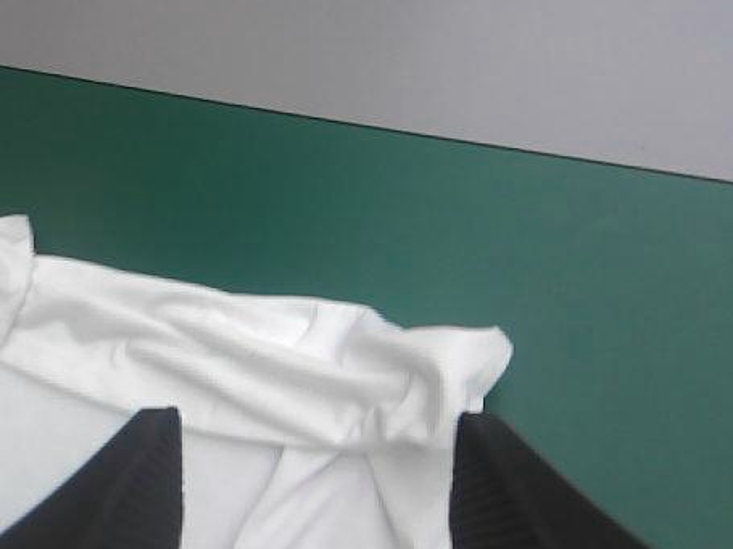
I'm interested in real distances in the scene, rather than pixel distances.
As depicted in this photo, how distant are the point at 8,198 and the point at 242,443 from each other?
0.781ft

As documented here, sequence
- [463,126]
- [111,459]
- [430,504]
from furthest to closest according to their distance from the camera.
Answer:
[463,126] > [430,504] > [111,459]

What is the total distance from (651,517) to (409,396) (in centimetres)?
13.6

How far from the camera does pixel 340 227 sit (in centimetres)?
50.7

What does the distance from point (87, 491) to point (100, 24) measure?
23.48 inches

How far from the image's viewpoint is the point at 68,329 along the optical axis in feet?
1.56

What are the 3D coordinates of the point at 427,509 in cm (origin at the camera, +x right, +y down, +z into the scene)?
(3.1, 12.0, 41.5)

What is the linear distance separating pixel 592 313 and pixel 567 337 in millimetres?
21

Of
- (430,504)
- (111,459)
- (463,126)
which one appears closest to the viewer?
(111,459)

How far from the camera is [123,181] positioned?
1.731 ft

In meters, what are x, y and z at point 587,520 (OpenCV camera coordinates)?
(0.024, 0.027, 0.090)

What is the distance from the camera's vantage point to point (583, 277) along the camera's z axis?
0.49m

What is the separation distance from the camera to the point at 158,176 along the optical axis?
52.9cm

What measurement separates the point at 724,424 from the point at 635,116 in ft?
0.70

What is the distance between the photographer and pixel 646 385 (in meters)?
0.46

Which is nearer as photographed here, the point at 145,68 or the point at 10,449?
the point at 10,449

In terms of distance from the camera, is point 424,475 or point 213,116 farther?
point 213,116

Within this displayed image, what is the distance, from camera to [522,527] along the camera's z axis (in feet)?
0.29

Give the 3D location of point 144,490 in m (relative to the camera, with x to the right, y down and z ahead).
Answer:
(-0.027, 0.026, 0.096)

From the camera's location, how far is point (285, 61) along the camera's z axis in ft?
1.93

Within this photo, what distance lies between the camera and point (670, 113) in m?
0.55

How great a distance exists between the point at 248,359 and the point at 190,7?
31.6 centimetres
